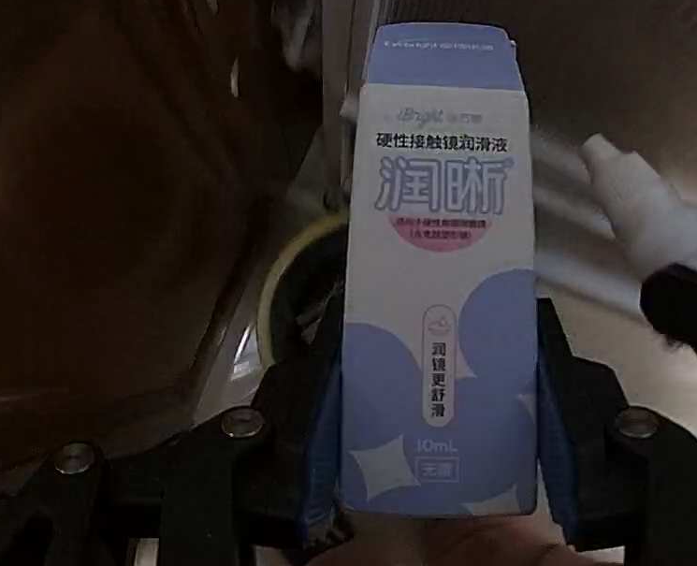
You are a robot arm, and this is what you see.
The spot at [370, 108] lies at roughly 11.4 cm from the camera.
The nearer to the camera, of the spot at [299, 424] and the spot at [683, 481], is the spot at [683, 481].
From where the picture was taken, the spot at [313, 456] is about 8.8 cm away.
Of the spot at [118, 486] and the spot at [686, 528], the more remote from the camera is the spot at [118, 486].
